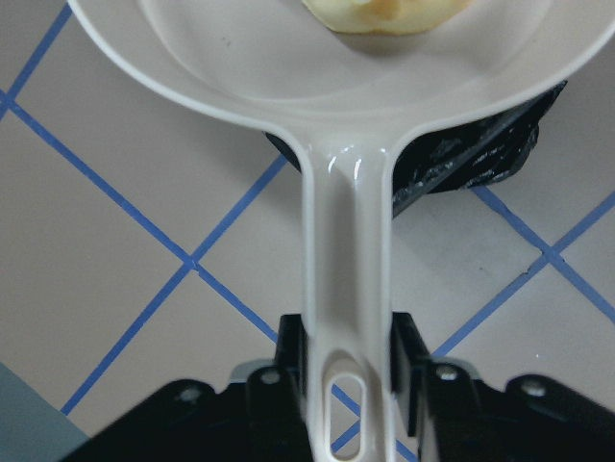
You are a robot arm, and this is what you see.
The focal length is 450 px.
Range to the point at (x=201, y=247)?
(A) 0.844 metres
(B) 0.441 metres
B
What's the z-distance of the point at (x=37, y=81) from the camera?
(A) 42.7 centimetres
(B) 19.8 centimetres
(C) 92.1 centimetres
A
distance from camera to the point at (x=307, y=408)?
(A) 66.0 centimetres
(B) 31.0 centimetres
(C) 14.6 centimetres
C
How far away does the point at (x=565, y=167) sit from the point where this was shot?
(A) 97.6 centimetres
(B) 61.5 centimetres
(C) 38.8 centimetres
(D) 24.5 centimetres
C
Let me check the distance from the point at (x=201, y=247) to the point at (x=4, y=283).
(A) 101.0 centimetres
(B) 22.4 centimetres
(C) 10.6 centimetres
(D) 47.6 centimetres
B
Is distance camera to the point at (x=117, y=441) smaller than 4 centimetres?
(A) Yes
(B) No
B
